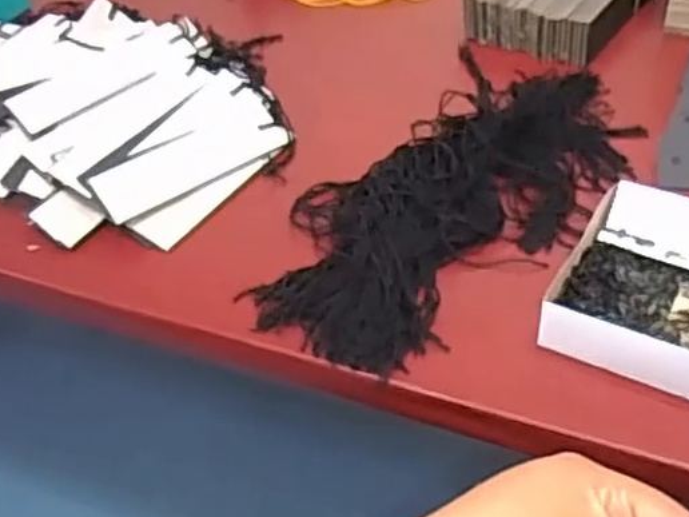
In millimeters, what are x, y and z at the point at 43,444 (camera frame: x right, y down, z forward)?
(-499, 307, 1384)

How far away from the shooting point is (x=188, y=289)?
47.6cm

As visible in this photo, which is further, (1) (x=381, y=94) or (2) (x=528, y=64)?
(1) (x=381, y=94)

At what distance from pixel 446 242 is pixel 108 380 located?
108.9cm

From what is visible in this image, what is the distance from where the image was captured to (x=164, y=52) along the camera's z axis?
1.884 feet

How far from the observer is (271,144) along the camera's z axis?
551mm

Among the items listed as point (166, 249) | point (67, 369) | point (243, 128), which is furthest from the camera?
point (67, 369)

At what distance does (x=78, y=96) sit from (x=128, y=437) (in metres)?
0.974

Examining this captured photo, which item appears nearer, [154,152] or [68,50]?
[154,152]

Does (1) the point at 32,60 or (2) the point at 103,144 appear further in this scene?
(1) the point at 32,60

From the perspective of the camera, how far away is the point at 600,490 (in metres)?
0.280

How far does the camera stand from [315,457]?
1.419m

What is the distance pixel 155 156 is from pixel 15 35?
21.2cm

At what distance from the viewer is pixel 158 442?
1407mm

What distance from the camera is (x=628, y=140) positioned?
542 millimetres

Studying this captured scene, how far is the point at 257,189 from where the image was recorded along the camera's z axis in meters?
0.535

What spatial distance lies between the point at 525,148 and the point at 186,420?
40.75 inches

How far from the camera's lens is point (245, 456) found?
1.421 meters

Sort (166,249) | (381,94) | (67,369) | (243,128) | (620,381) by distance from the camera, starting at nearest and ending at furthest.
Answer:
(620,381)
(166,249)
(243,128)
(381,94)
(67,369)

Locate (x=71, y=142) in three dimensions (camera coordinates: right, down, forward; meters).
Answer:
(-0.166, -0.071, 0.523)

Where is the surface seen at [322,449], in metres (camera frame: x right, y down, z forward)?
(-0.037, 0.319, 1.420)

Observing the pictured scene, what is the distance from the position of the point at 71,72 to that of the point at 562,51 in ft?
1.073

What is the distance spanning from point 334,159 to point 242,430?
2.803 feet
